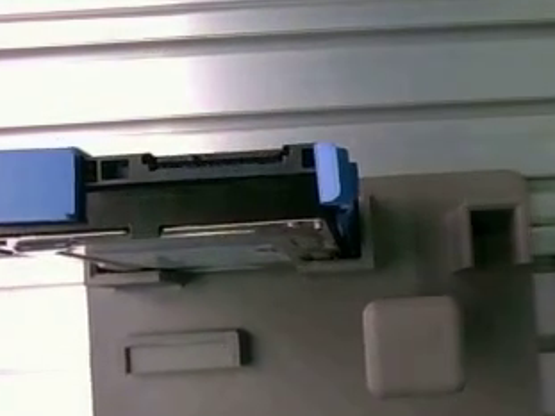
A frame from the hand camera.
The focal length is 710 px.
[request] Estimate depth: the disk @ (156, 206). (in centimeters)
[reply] It's roughly 20.6 centimeters from the lens.
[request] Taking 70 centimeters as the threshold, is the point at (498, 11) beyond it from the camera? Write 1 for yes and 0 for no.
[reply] 0
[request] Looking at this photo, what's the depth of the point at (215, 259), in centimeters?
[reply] Close to 29.1 centimeters.
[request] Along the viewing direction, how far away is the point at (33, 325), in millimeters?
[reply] About 364 millimeters.
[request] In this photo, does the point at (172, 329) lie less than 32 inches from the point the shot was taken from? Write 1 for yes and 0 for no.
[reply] 1
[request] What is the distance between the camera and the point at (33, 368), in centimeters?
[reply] It's 36.1 centimeters away.
